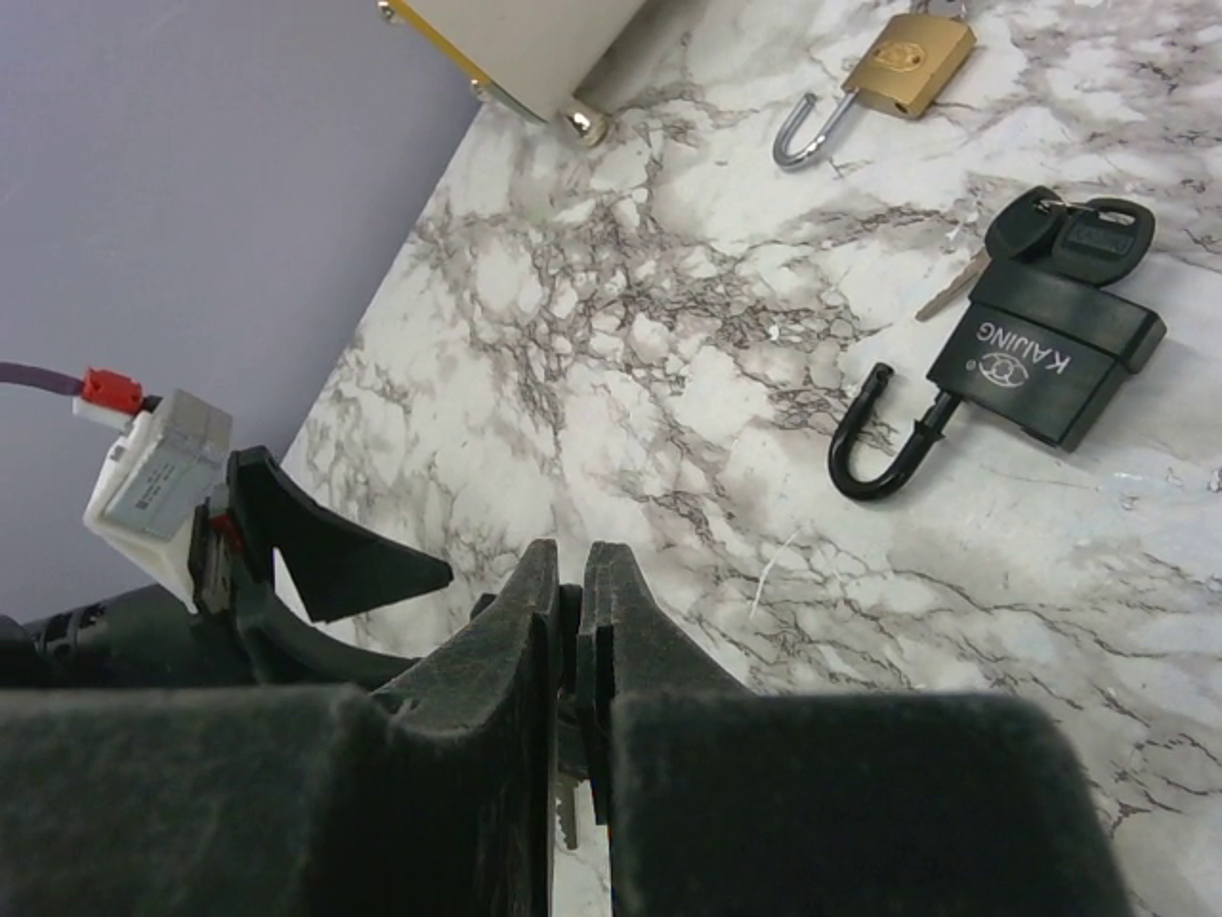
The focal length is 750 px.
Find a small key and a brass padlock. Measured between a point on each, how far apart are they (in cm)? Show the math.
Small key: at (1104, 237), depth ≈ 24.1 cm
Brass padlock: at (923, 48), depth ≈ 32.8 cm
Offset in the image plane ≈ 11.2 cm
Depth offset = 32.8 − 24.1 = 8.7 cm
Straight-line distance = √(offset in the image plane² + depth offset²) = √(11.2² + 8.7²) = 14.2 cm
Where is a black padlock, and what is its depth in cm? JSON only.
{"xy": [1041, 348], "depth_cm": 23.9}
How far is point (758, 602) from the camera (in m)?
0.312
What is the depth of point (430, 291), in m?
0.626
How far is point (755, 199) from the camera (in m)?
0.394
